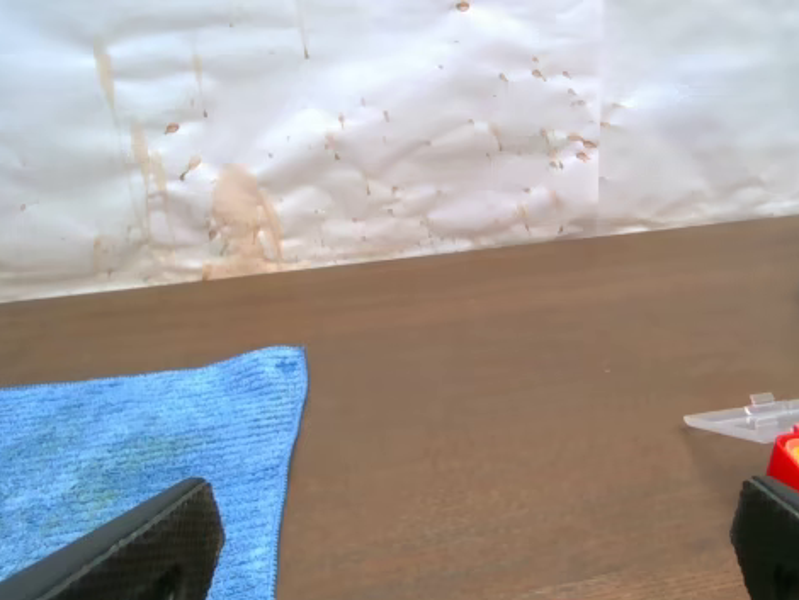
How far away along the pointing direction is the blue cloth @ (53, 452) from the gripper fingertips, in m?
0.193 meters
Compute the lateral displacement of the blue cloth from the center of the fingertips. Use m.
0.286 meters left
